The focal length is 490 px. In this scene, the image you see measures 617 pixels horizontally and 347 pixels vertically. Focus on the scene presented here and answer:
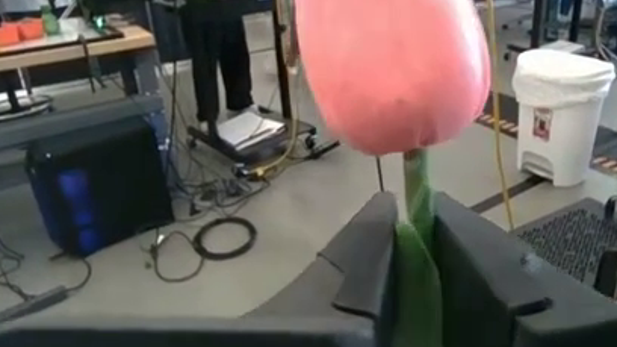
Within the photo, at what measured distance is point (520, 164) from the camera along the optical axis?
98.44 inches

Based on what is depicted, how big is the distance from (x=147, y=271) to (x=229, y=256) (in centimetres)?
32.4

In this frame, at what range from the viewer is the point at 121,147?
2.158 m

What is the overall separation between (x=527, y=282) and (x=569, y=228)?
1.229 meters

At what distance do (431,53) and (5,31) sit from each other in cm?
259.5

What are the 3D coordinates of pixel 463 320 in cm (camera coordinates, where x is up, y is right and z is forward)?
(-2.4, 2.6, 8.1)

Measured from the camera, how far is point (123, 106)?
90.58 inches

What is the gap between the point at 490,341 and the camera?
2.78 inches

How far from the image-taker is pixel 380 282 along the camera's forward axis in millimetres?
69

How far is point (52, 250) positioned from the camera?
230.3 centimetres

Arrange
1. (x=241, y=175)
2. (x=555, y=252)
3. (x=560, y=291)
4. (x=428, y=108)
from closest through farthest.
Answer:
(x=560, y=291) < (x=428, y=108) < (x=555, y=252) < (x=241, y=175)

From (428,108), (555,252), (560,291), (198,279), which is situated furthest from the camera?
(198,279)

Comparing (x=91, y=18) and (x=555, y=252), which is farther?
(x=91, y=18)

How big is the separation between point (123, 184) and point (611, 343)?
232.2 centimetres

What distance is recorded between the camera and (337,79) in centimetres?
9.0

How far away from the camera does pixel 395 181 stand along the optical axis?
8.471 ft

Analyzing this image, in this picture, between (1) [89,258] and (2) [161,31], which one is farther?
(2) [161,31]

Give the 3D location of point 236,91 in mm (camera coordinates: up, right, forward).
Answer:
(512, -438, 3097)

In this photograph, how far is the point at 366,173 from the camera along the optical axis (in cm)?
267.3

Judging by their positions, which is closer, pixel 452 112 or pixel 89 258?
pixel 452 112

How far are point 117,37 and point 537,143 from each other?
6.662 ft

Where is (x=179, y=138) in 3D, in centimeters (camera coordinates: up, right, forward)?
(20.8, -74.3, 295.8)

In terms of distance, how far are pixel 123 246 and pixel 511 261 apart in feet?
7.815
